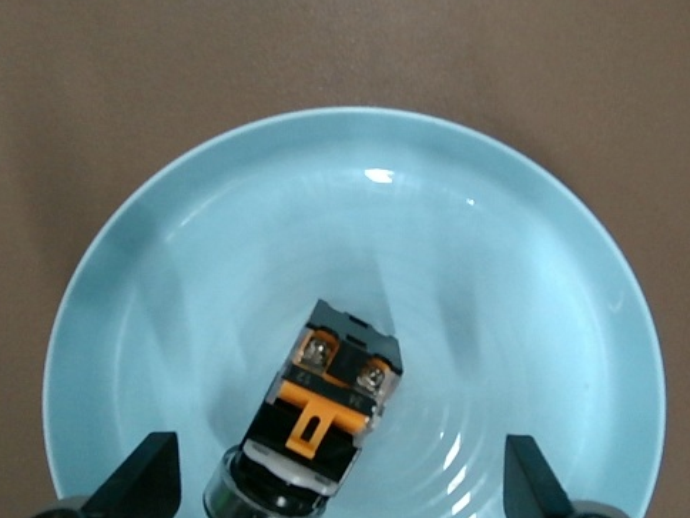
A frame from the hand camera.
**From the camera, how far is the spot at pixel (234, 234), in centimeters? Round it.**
Approx. 18 centimeters.

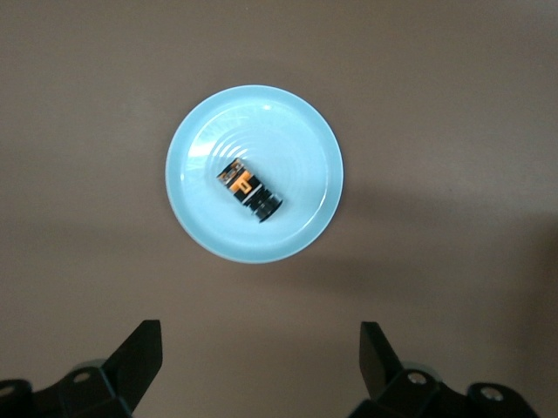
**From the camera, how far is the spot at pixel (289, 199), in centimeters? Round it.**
Approx. 37 centimeters.

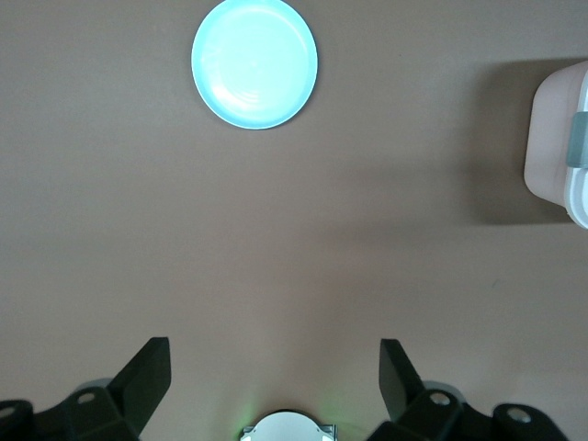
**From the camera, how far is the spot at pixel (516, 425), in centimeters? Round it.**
Approx. 9 centimeters.

